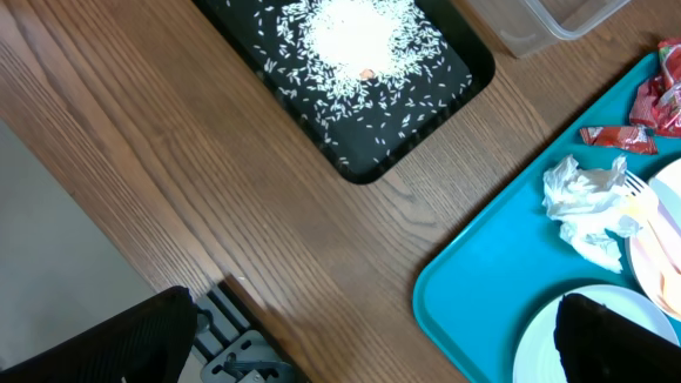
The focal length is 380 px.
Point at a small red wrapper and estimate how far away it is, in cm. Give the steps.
Position in the image: (627, 138)
Edges: (580, 130), (654, 142)
Apparent size = √((654 − 580)² + (142 − 130)²) = 75 px
Real size ≈ 8.0 cm
Depth = focal length × real size / apparent size = 380 × 8.0 / 75 = 40.5 cm
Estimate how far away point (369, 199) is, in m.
0.396
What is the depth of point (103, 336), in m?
0.066
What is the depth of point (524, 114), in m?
0.409
